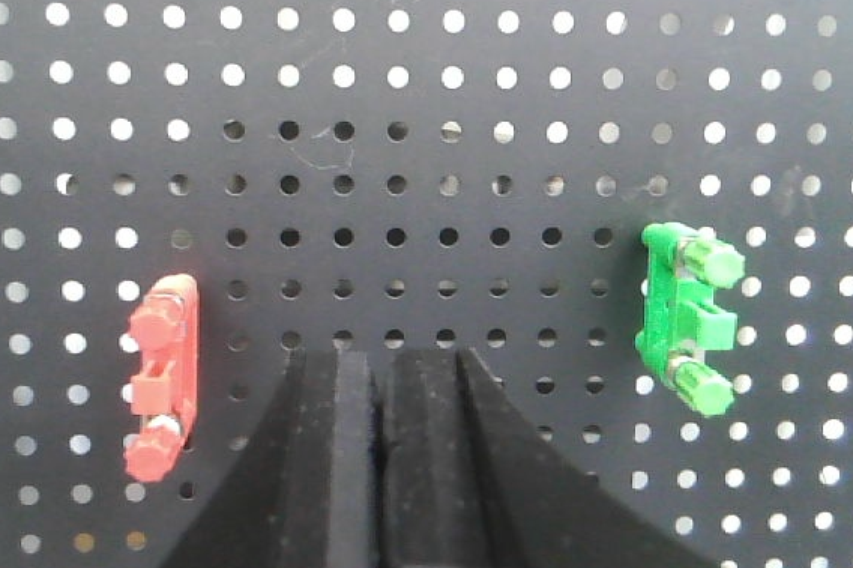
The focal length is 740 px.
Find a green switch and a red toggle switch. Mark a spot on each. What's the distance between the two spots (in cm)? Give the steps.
Green switch: pixel (688, 266), depth: about 20.3 cm
Red toggle switch: pixel (164, 323), depth: about 19.1 cm
Difference across the image: about 13.9 cm
Depth difference = 20.3 - 19.1 = 1.2 cm
Distance = sqrt(difference across the image^2 + depth difference^2) = sqrt(13.9^2 + 1.2^2) = 14.0 cm
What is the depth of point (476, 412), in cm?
9.2
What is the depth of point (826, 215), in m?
0.23
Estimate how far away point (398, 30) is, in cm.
21.5
